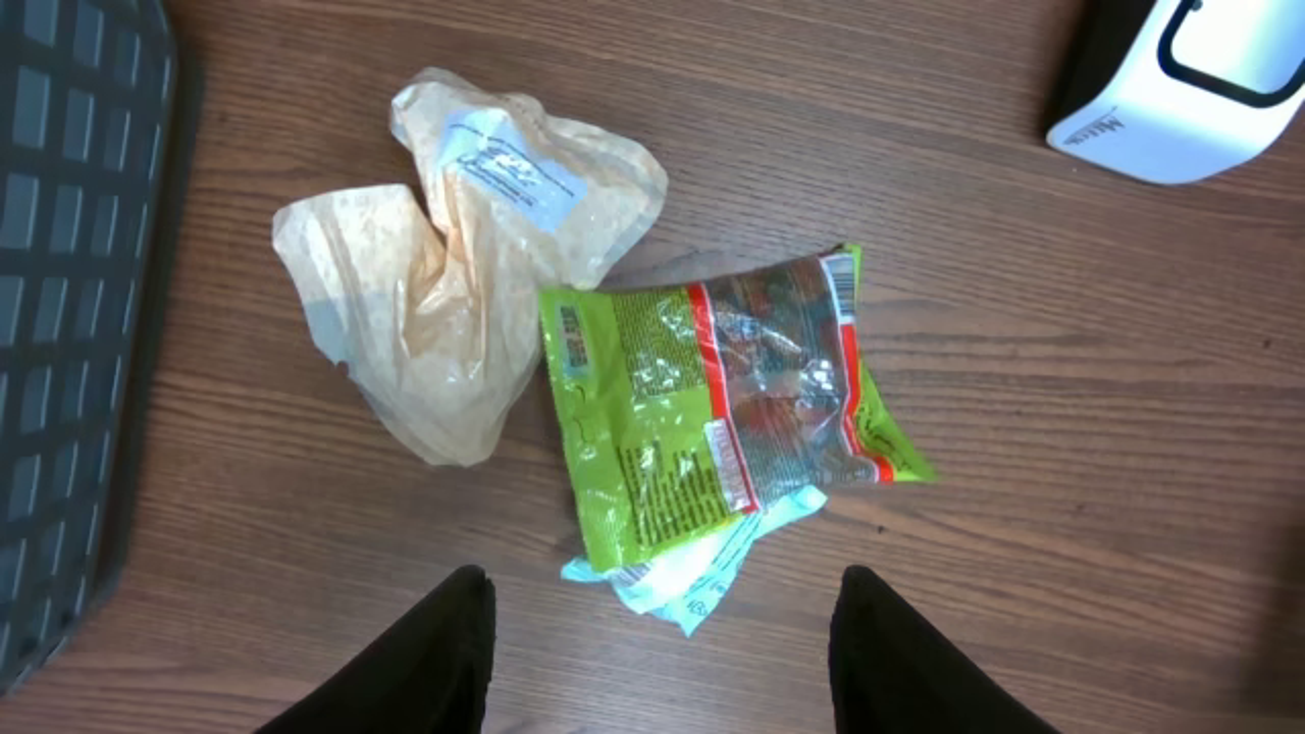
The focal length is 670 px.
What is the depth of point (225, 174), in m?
0.352
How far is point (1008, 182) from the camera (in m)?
0.372
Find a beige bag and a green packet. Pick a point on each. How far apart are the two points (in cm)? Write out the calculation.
Beige bag: at (545, 190), depth ≈ 31.1 cm
Green packet: at (722, 410), depth ≈ 33.8 cm
Difference in the image plane ≈ 13.6 cm
Depth difference = 33.8 - 31.1 = 2.7 cm
Distance = √(difference in the image plane² + depth difference²) = √(13.6² + 2.7²) = 13.9 cm
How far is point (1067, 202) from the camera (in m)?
0.375
